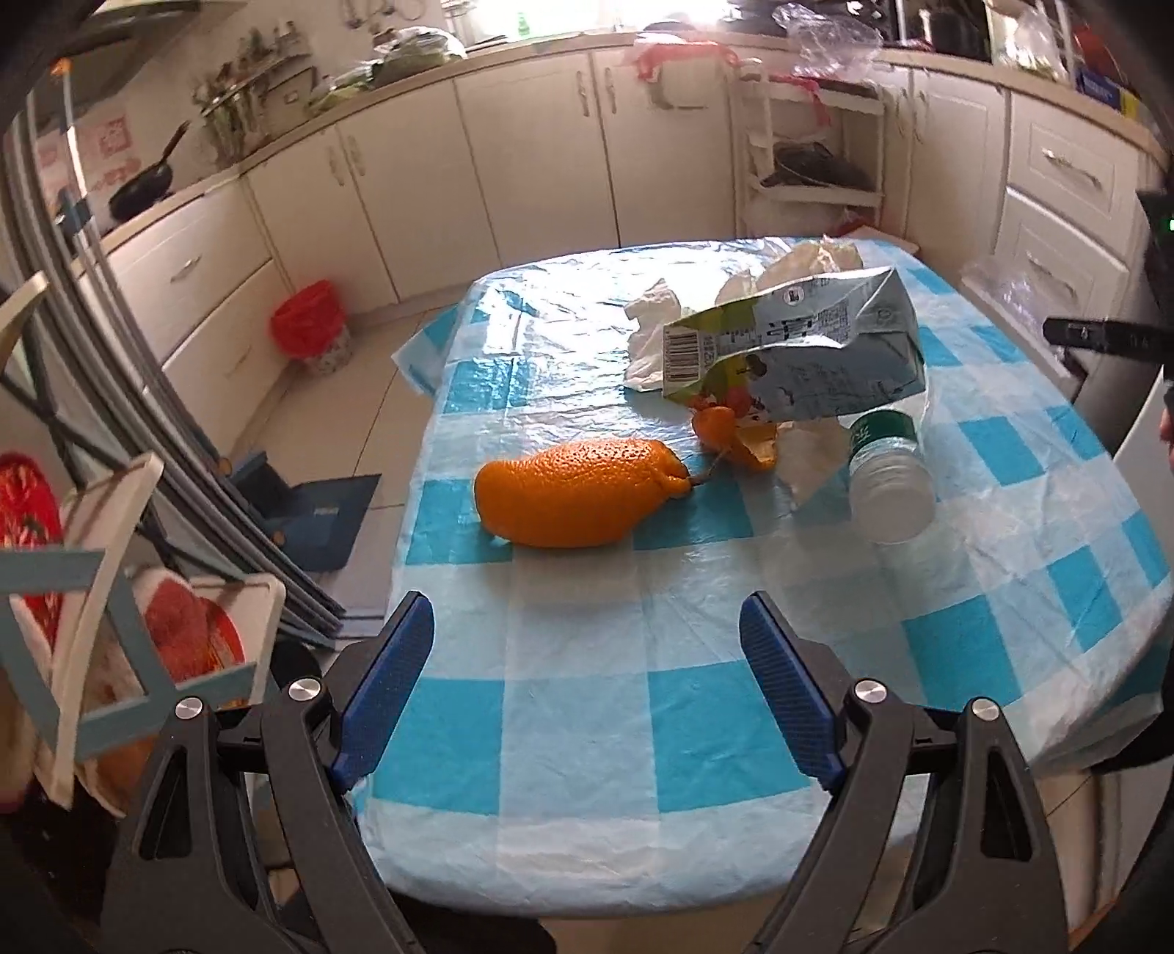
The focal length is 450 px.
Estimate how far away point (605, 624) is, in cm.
17.9
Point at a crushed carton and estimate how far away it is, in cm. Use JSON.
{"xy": [800, 353], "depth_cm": 16.7}
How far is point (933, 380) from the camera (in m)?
0.246
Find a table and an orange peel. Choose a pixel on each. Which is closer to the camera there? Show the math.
Table: at (661, 845), depth ≈ 11.5 cm
Orange peel: at (580, 494), depth ≈ 19.5 cm
Comparison: 11.5 < 19.5
Closer: table
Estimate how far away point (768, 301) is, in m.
0.185
